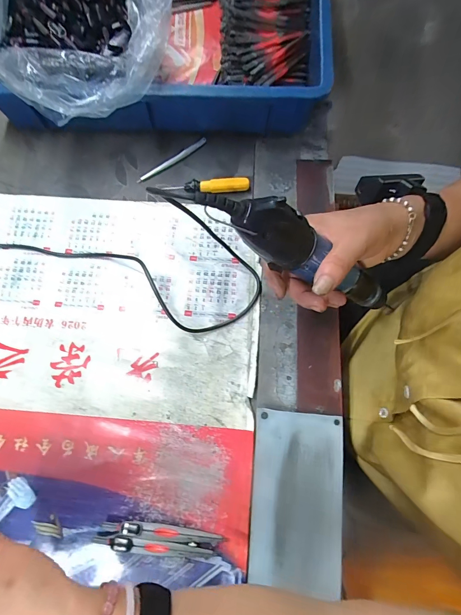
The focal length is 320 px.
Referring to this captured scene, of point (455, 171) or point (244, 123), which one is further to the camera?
point (455, 171)

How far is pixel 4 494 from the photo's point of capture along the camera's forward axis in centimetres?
34.2

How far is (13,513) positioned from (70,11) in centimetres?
60.0

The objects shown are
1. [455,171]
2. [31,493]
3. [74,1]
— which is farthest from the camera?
[455,171]

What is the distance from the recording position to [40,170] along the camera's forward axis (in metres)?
0.439

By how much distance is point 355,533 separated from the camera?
0.698 metres

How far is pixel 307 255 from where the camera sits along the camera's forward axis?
26.2 centimetres

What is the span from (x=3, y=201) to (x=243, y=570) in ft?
1.751

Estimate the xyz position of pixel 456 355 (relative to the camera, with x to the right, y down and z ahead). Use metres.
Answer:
(0.183, 0.039, 0.273)

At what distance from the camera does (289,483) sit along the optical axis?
0.345 meters

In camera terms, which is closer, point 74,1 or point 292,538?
point 292,538

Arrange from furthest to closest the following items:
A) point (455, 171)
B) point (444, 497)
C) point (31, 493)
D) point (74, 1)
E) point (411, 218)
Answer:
1. point (455, 171)
2. point (74, 1)
3. point (31, 493)
4. point (411, 218)
5. point (444, 497)

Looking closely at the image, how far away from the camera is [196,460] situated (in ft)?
1.159

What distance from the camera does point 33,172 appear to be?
43.8cm

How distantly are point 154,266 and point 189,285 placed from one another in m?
0.052

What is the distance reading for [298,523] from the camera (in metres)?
0.335

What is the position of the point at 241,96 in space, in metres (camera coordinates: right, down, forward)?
(0.011, -0.241, 0.382)

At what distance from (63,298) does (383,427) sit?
41.2 centimetres

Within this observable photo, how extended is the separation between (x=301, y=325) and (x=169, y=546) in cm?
27.7

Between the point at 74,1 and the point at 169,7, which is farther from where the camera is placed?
the point at 74,1

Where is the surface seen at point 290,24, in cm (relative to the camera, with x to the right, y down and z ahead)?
(7.4, -35.6, 42.8)

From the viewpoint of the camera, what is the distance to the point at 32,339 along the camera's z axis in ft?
1.261

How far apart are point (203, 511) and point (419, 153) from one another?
1.720m
